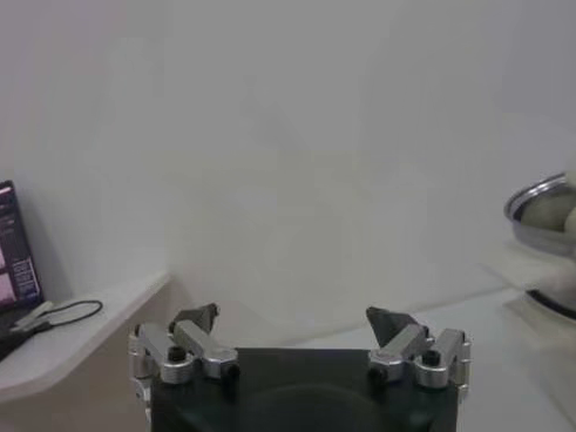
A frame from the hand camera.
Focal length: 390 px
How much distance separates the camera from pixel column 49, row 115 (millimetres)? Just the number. 708
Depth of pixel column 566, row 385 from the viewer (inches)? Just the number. 14.5
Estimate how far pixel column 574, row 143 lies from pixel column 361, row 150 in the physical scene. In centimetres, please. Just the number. 33.3
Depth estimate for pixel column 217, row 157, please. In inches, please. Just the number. 27.1
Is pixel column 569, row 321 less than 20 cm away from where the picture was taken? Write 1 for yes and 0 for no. 0
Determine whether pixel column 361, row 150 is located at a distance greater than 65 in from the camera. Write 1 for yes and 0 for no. 0
